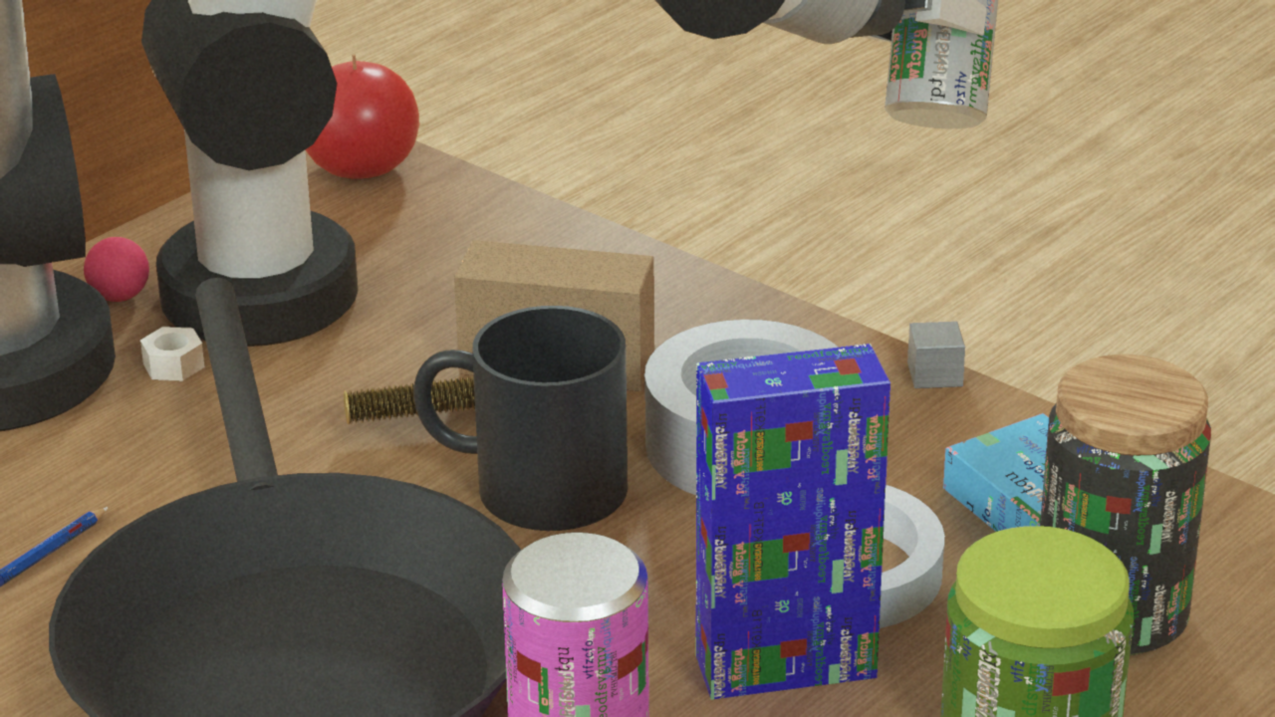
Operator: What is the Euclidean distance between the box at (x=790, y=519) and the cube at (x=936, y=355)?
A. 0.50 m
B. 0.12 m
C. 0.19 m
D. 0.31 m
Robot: D.
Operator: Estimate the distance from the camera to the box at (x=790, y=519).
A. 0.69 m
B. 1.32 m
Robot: B.
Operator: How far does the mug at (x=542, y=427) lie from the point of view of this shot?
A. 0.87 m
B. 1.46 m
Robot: B.
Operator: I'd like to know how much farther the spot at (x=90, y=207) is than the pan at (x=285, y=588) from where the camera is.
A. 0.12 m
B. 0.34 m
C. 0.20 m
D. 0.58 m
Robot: D.
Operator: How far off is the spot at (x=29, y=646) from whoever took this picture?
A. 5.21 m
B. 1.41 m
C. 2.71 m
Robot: B.
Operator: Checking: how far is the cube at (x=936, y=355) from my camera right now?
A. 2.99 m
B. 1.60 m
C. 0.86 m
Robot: B.
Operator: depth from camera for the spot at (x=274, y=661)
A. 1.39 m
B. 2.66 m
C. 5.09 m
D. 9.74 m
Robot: A.
